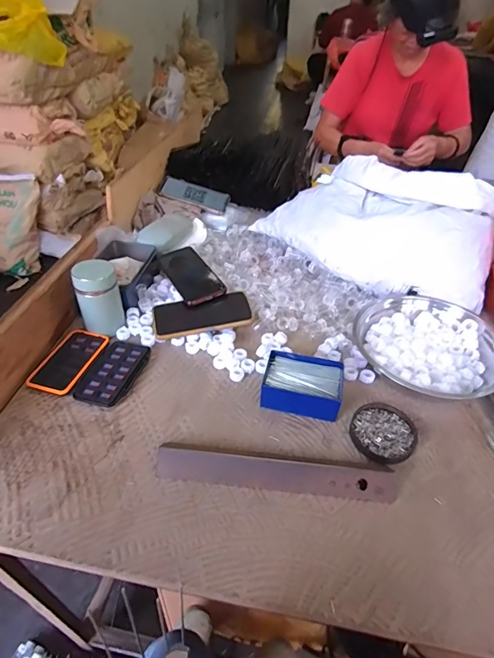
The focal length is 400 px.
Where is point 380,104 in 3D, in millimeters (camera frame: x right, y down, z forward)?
(465, -781, 1407)

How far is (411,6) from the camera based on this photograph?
1169mm

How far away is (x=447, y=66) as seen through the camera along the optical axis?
1.347 m

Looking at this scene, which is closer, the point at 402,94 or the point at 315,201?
the point at 315,201

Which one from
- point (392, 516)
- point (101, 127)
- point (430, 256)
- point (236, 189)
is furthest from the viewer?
point (101, 127)

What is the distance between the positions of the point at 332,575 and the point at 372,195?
0.686m

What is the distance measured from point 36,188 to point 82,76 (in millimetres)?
703

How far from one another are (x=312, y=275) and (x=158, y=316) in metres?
0.320

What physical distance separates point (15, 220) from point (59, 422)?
170.8 cm

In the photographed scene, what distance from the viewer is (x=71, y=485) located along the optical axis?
484 millimetres

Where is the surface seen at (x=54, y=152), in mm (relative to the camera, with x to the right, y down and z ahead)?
(-946, -868, 1994)

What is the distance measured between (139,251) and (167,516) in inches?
20.53

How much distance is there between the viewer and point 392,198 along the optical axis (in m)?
0.810

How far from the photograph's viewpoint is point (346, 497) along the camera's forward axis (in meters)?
0.480

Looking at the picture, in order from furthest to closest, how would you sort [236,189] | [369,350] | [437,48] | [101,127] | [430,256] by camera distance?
[101,127], [437,48], [236,189], [430,256], [369,350]

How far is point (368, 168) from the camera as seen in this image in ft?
2.724

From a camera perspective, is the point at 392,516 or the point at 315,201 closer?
the point at 392,516

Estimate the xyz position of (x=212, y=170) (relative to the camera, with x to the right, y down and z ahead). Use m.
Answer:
(-0.087, -0.397, 1.011)

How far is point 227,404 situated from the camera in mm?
584

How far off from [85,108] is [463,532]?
2476mm

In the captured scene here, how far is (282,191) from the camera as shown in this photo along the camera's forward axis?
100.8 centimetres

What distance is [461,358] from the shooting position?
0.629 metres

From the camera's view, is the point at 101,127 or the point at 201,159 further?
the point at 101,127
